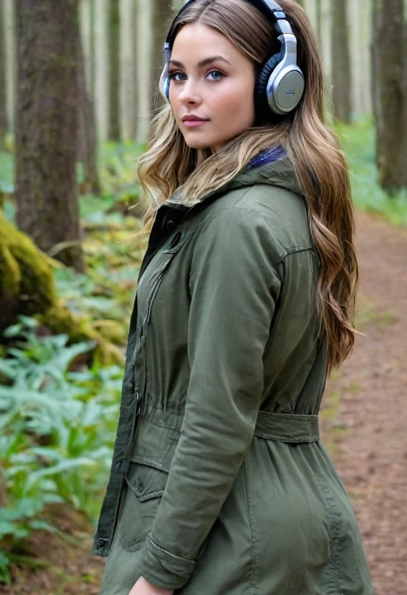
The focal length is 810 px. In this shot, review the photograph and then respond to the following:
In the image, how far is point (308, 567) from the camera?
5.73ft

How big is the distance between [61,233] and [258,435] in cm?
639

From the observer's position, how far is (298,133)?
1.92 m

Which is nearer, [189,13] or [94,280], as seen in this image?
[189,13]

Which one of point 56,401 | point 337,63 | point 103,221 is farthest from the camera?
point 337,63

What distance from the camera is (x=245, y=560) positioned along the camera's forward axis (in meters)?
1.67

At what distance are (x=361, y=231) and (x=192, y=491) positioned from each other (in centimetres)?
1328

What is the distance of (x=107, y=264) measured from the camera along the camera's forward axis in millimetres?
9483

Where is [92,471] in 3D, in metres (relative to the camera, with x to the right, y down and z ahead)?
(-0.69, 1.08, 4.95)

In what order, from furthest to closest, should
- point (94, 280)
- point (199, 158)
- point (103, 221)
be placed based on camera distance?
point (103, 221)
point (94, 280)
point (199, 158)

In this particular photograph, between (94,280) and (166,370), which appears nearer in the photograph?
(166,370)

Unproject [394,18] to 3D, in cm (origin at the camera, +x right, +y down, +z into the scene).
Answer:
(363, -529, 1558)

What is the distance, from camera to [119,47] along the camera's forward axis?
712 inches

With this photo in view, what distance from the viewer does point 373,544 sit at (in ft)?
15.3

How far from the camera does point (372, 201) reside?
54.0 ft

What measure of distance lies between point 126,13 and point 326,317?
151 feet

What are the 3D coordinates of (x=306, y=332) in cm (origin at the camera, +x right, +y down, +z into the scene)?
(24, 8, 185)

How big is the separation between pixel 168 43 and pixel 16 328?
355 cm

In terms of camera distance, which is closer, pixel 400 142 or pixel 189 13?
pixel 189 13

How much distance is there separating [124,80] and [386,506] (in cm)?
3358

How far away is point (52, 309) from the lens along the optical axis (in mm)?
5932

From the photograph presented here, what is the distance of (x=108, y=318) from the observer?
755 centimetres

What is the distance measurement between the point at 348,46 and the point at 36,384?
24430mm
